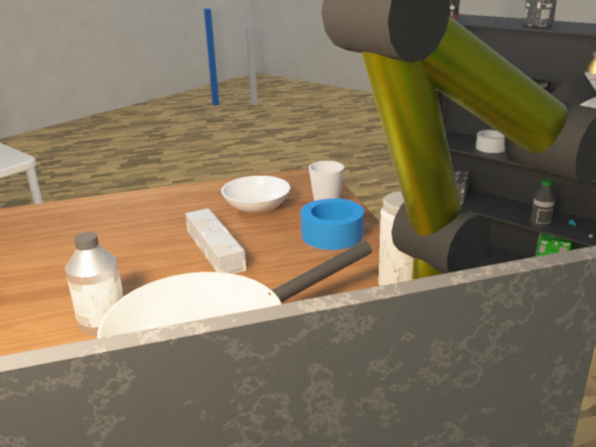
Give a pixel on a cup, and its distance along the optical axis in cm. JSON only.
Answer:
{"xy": [326, 181], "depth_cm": 116.3}

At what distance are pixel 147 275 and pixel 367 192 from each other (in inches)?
76.10

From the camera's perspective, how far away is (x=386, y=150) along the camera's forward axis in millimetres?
3336

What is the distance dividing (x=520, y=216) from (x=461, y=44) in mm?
1639

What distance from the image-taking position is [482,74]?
1.855 ft

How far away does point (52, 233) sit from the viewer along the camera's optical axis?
1.141 metres

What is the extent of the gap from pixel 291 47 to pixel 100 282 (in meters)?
4.295

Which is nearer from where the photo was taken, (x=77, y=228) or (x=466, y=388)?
(x=466, y=388)

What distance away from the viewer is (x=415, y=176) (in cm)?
62.6

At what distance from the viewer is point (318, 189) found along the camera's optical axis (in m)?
1.179

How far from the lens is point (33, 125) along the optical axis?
387.0 cm

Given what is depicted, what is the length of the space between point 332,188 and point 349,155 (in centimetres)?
214.4

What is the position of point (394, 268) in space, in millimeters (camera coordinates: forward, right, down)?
(891, 141, 66)

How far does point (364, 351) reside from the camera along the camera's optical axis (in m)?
0.552

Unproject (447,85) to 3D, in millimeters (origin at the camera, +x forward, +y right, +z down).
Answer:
(571, 140, -130)

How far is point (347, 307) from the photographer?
52.5 centimetres

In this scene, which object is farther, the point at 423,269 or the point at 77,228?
the point at 77,228

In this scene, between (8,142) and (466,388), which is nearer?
(466,388)
